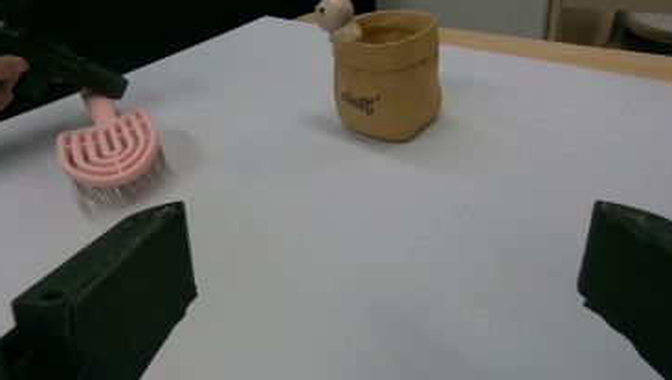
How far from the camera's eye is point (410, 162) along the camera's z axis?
0.281 metres

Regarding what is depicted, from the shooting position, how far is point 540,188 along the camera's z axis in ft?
0.774

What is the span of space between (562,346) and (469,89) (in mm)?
244

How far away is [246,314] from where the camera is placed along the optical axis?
20.6 centimetres

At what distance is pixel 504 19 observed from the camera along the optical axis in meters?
1.345

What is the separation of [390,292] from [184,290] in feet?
0.433

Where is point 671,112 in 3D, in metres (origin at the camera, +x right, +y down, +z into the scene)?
(0.234, -0.054, 0.269)

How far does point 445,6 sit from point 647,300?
1573mm

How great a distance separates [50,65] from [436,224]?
1.255 feet

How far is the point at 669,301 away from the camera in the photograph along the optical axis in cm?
7.0

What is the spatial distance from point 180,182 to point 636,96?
356 millimetres

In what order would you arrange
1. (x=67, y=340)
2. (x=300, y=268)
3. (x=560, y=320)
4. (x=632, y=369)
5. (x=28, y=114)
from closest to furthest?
(x=67, y=340)
(x=632, y=369)
(x=560, y=320)
(x=300, y=268)
(x=28, y=114)

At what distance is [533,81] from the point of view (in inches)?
13.29

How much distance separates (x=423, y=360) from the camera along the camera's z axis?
169 mm

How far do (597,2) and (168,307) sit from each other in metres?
1.520

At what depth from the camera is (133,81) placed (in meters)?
0.540

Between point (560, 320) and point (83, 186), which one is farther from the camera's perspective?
point (83, 186)

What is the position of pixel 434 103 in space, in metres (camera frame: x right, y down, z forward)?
(0.075, -0.065, 0.300)

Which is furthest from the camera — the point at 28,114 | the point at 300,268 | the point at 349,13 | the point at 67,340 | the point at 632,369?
the point at 28,114

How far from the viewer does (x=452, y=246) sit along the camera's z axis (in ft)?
0.704

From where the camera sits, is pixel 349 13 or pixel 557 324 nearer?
pixel 557 324

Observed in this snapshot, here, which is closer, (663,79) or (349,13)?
(349,13)

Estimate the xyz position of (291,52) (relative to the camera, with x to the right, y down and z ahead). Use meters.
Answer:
(-0.057, -0.176, 0.510)
